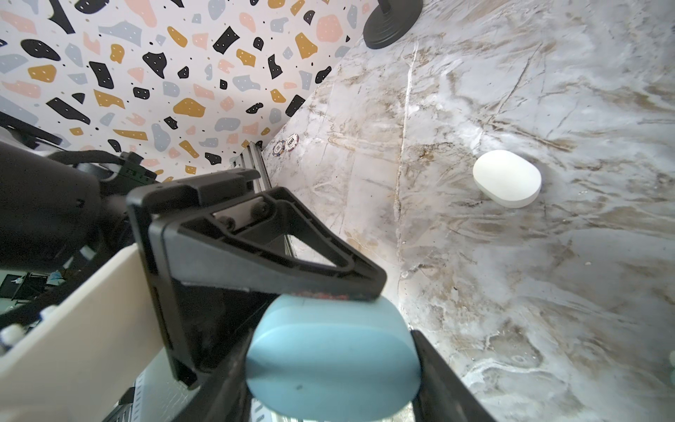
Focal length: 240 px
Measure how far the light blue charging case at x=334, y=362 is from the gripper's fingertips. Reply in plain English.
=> Something like 22 mm.
